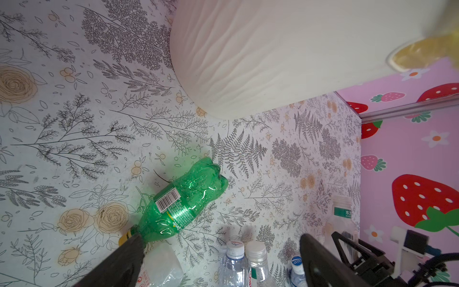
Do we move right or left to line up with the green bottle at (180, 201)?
Left.
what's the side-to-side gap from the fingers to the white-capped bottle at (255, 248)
6.6 cm right.
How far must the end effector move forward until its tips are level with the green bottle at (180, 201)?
10.3 cm.
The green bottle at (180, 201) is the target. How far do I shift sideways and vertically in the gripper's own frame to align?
5.4 cm left and 6.5 cm down.
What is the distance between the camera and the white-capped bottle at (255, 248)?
31.1 cm.
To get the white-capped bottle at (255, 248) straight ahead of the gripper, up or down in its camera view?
Down.
